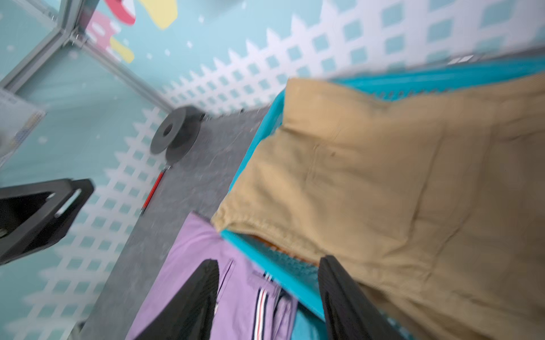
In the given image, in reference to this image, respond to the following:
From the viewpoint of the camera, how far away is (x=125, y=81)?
68.4 centimetres

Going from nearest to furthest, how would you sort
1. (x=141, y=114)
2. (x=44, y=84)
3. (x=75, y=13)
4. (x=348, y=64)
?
(x=348, y=64) < (x=75, y=13) < (x=44, y=84) < (x=141, y=114)

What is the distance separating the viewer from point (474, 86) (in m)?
0.196

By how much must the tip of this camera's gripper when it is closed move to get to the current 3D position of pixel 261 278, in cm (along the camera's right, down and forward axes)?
(-1.1, 10.3, 18.5)

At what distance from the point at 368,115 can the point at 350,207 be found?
4.62 inches

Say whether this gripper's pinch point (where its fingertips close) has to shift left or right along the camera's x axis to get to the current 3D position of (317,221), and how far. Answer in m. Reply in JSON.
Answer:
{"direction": "right", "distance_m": 0.060}

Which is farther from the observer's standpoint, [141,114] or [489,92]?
[141,114]

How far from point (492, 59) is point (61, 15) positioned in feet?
3.084

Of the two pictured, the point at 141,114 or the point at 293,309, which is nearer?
the point at 293,309

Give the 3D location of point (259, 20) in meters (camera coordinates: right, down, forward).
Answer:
(-0.019, -0.271, 0.380)

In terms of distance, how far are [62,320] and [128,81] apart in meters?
0.730

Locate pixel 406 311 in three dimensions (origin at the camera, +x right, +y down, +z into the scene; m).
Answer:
(0.121, 0.119, 0.167)

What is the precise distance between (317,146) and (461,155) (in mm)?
159

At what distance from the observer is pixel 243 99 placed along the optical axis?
587 millimetres

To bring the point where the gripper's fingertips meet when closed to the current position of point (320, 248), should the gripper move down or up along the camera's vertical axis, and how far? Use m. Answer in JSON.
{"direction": "down", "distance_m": 0.040}

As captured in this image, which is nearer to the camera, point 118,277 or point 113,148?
point 118,277

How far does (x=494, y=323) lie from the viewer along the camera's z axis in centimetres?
12.9

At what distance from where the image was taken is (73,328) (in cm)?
58.0

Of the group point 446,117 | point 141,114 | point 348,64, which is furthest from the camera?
point 141,114

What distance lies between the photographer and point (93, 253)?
620 mm

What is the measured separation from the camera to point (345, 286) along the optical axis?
66mm

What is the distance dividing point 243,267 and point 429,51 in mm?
473

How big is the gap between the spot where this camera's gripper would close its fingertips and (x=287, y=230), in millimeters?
148

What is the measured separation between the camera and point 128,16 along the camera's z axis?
47.4cm

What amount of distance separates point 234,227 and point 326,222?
126 mm

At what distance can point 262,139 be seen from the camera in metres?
0.342

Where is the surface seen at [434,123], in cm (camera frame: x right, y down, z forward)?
(18.4, -4.4, 21.1)
